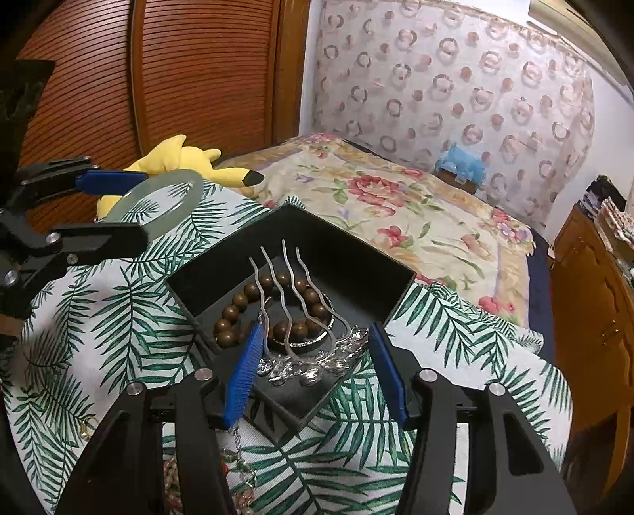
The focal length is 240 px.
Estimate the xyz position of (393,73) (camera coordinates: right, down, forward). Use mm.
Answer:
(589, -1466, 1342)

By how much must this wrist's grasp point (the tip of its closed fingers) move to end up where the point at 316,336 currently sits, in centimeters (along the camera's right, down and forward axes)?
(-0.1, 1.4, 4.5)

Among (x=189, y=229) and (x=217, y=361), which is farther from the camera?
(x=189, y=229)

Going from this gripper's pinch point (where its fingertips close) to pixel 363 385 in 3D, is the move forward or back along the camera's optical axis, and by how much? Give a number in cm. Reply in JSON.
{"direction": "forward", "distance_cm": 3.3}

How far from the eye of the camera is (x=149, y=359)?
15.7 centimetres

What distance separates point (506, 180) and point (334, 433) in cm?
197.6

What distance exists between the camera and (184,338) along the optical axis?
0.176 m

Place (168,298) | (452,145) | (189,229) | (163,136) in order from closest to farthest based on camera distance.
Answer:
(168,298), (189,229), (163,136), (452,145)

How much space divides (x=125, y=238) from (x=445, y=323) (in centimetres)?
24.8

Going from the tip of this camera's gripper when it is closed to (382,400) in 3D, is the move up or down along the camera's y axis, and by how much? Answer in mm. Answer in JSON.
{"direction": "down", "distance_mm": 61}

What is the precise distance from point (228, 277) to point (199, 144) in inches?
38.62

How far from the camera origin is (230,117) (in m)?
0.934

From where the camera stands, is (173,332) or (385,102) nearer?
(173,332)

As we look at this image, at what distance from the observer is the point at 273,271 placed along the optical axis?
22.1 centimetres

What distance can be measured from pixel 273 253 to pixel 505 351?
0.835 feet

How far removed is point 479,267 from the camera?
2.261ft

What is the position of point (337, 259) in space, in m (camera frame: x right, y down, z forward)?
(0.018, -0.007, 0.203)

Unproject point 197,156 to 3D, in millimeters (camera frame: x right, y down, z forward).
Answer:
(-354, -331, 613)

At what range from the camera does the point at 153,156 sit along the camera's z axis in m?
0.522

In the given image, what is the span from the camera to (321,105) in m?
1.855

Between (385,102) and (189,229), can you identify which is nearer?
(189,229)

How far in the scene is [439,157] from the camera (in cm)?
157.7

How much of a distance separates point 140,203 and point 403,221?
2.587 ft

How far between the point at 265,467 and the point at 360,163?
1.263 meters

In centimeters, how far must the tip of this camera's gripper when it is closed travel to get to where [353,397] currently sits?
6.8

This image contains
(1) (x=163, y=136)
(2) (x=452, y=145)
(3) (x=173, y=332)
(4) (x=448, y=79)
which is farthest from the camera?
(2) (x=452, y=145)

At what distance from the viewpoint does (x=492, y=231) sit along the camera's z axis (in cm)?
85.7
